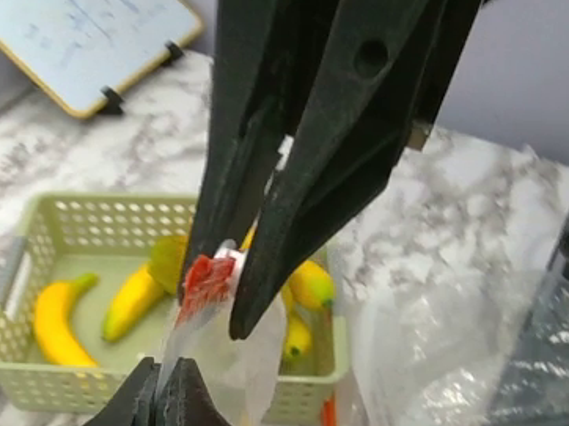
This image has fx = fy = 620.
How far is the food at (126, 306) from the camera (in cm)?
58.6
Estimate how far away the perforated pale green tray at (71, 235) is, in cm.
60.3
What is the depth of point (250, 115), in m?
0.16
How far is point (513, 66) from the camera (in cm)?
73.6
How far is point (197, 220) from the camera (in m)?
0.17
